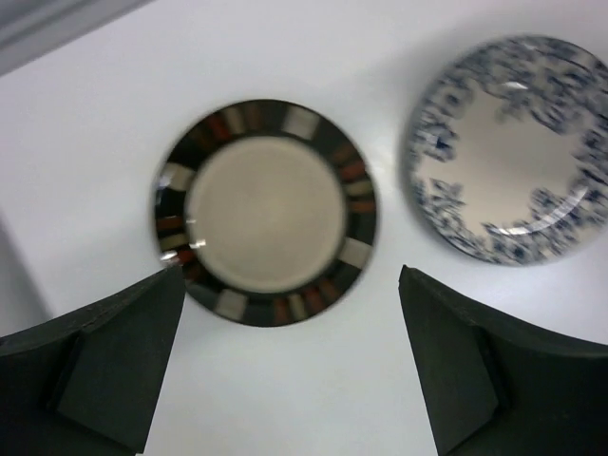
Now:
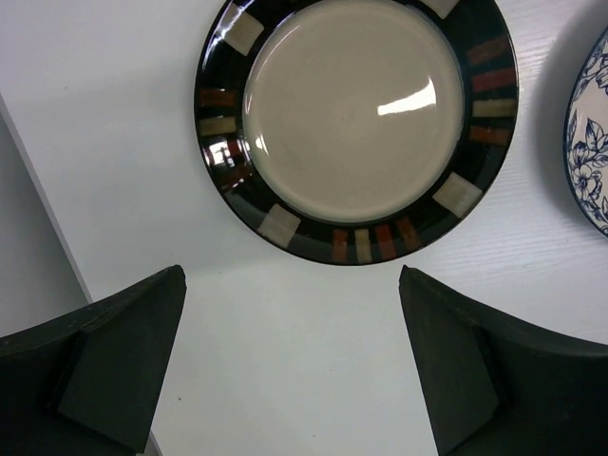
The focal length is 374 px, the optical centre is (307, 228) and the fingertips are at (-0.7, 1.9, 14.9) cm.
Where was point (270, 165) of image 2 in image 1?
[215, 261]
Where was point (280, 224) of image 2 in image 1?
[232, 303]
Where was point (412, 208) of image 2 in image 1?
[326, 269]
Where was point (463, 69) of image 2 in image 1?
[332, 168]
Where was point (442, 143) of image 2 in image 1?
[335, 219]
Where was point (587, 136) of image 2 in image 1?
[438, 191]
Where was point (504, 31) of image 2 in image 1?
[347, 139]
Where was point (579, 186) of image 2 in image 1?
[445, 227]
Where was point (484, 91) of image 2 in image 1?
[349, 178]
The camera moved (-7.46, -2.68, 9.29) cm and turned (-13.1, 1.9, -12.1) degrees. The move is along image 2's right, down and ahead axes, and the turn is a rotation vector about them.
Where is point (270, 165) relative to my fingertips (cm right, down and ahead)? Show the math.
Same point in image 1: (215, 261)
Lens distortion: small
Without the rotation = (215, 261) rotated by (13.1, -1.9, 12.1) degrees = (205, 154)
Parallax in x = 205 - 270 = -65 px
Pixels from centre = 205 - 307 = -102 px
Depth = (focal length × move right - pixels from centre × move ahead) / parallax = (374 × (-7.46) - (-102) × 9.29) / (-65) = (-2790.04 - (-947.58)) / (-65) = -1842.46 / (-65) = 28.3 cm
Right of the camera = (x - centre x) × depth / focal length = (270 - 307) × 28.3 / 374 = -2.8 cm
Down from the camera = (y - centre y) × depth / focal length = (165 - 228) × 28.3 / 374 = -4.8 cm
Offset = (right, down, depth) - fingertips = (-2.8, -4.8, 28.3) - (-0.7, 1.9, 14.9) = (-2.1, -6.7, 13.4) cm
Between the fingers? no
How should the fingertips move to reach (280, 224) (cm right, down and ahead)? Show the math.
Same point in image 1: (232, 303)
Lens distortion: small
Without the rotation = (232, 303) rotated by (13.1, -1.9, 12.1) degrees = (215, 199)
Parallax in x = 215 - 280 = -65 px
Pixels from centre = 215 - 307 = -92 px
Depth = (focal length × move right - pixels from centre × move ahead) / parallax = (374 × (-7.46) - (-92) × 9.29) / (-65) = (-2790.04 - (-854.68)) / (-65) = -1935.36 / (-65) = 29.8 cm
Right of the camera = (x - centre x) × depth / focal length = (280 - 307) × 29.8 / 374 = -2.2 cm
Down from the camera = (y - centre y) × depth / focal length = (224 - 228) × 29.8 / 374 = -0.3 cm
Offset = (right, down, depth) - fingertips = (-2.2, -0.3, 29.8) - (-0.7, 1.9, 14.9) = (-1.5, -2.2, 14.9) cm
Between the fingers? no
